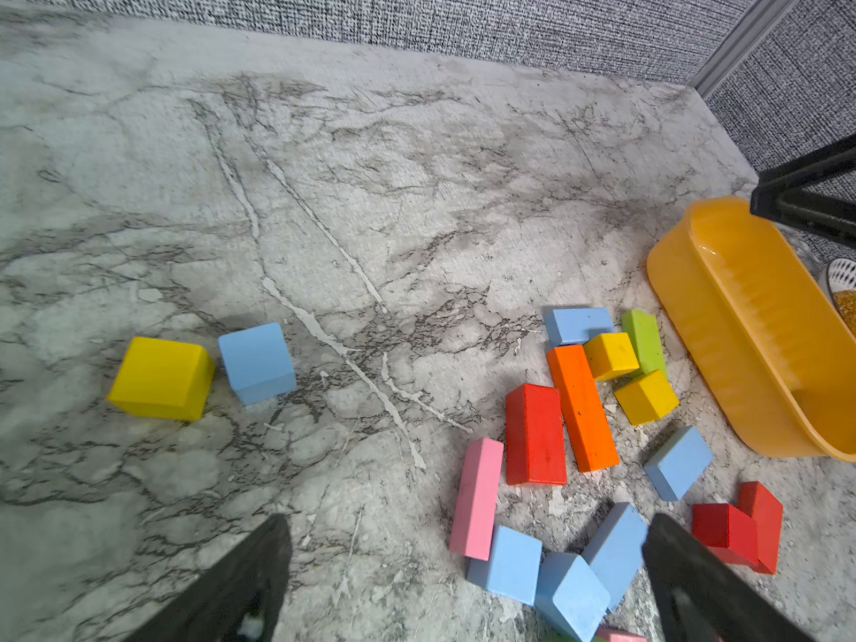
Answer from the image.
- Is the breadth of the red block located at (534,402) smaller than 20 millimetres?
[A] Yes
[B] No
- [B]
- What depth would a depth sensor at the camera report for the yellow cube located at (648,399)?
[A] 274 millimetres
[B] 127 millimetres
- [A]
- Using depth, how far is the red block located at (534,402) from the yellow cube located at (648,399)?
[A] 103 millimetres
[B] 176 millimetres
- [A]
